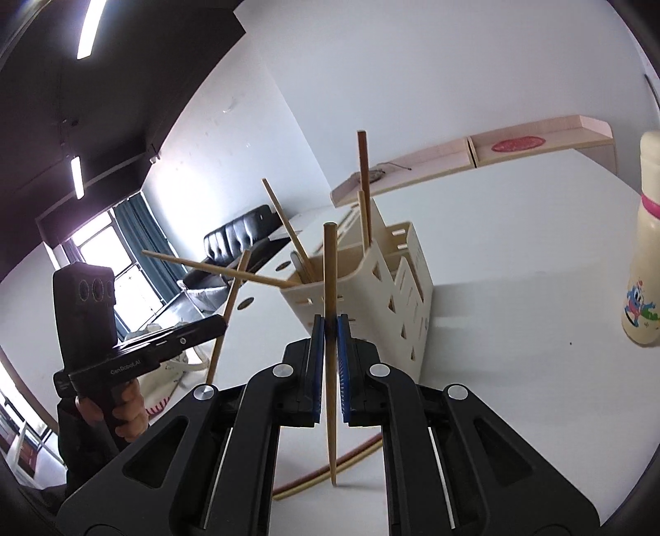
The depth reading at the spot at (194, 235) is 3.9 meters.
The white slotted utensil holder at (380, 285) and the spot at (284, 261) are 0.7 meters apart.
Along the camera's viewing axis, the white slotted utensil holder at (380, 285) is 0.2 meters out.
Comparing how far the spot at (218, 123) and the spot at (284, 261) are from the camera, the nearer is the spot at (284, 261).
